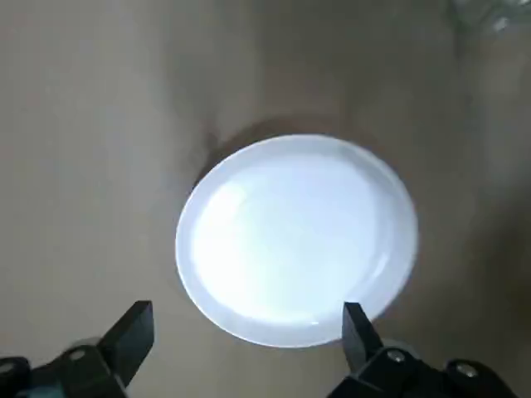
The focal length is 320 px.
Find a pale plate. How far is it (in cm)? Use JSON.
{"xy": [296, 240], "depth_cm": 26.7}
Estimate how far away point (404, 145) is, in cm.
24.2
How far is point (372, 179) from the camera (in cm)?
24.7
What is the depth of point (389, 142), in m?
0.241
